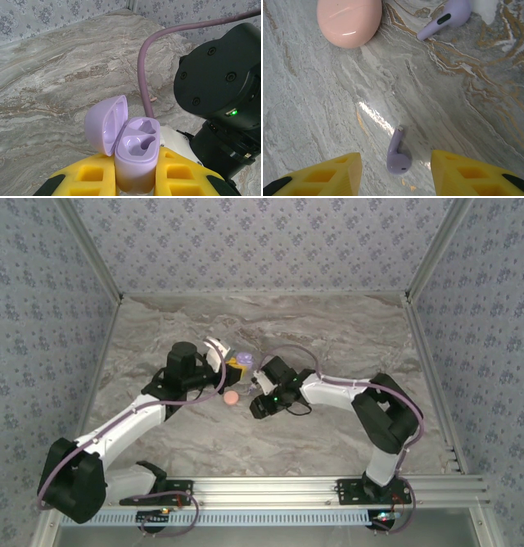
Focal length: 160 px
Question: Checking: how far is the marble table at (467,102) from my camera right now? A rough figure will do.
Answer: Approximately 0.10 meters

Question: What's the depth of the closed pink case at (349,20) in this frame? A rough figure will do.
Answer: Approximately 0.10 meters

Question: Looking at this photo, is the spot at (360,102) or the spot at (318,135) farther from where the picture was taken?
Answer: The spot at (318,135)

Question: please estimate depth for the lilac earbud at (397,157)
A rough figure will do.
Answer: Approximately 0.11 meters

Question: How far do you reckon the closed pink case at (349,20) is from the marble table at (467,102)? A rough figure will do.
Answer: Approximately 0.09 meters

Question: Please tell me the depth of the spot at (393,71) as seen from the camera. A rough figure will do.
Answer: Approximately 0.11 meters

